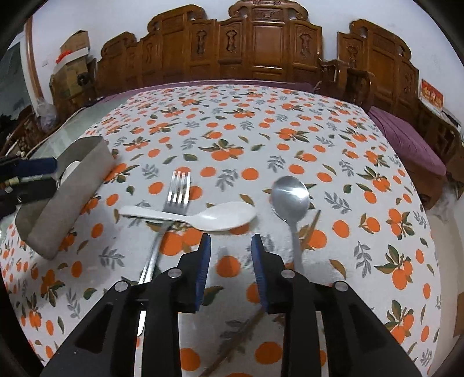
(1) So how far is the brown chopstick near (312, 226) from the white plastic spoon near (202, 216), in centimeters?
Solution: 11.1 cm or so.
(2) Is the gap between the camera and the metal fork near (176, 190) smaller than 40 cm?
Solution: Yes.
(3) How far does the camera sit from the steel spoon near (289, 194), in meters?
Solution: I'd estimate 0.175 m.
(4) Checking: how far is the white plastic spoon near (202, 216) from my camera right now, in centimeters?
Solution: Looks like 17.7 cm.
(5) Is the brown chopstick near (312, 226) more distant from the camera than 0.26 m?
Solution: No.
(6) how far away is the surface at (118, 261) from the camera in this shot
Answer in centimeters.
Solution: That's 14.7 cm.
